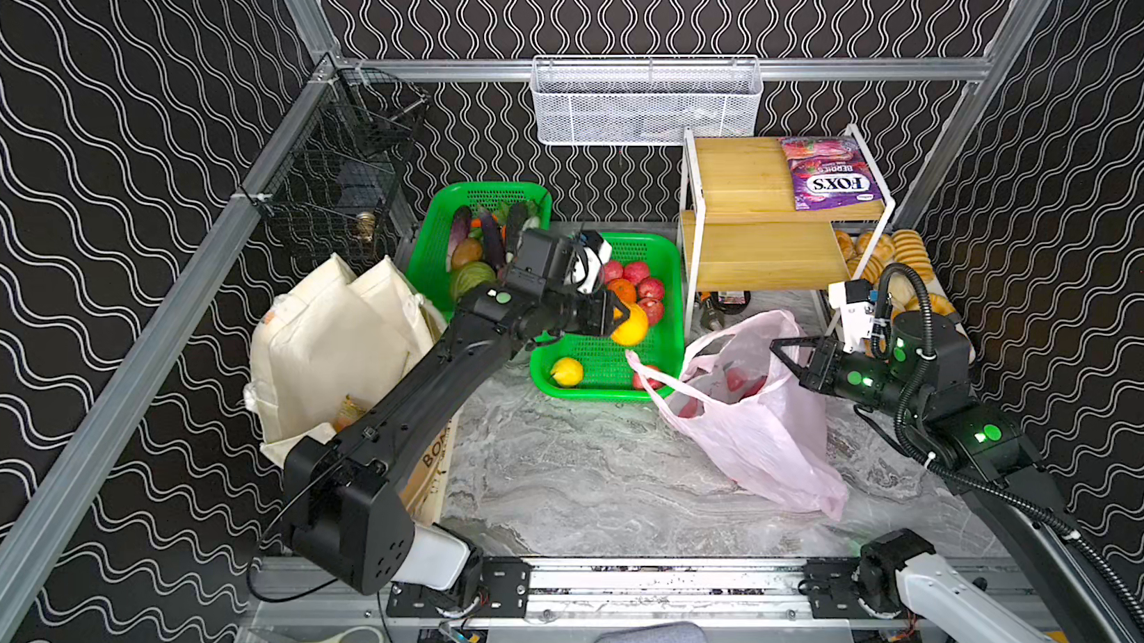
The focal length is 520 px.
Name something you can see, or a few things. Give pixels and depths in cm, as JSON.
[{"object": "purple Fox's berries candy bag", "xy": [827, 172], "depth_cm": 79.8}, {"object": "purple eggplant", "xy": [461, 226], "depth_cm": 117.5}, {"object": "white wooden two-tier shelf", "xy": [758, 216], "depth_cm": 79.0}]
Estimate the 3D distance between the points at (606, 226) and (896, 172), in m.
0.668
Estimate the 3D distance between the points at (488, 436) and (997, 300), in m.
0.939
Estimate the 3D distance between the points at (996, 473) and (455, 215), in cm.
107.6
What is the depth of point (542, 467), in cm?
88.0
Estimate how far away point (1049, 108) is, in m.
0.828
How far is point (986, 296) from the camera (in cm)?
97.4
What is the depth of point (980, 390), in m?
1.000
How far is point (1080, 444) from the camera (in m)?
0.759
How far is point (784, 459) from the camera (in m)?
0.693
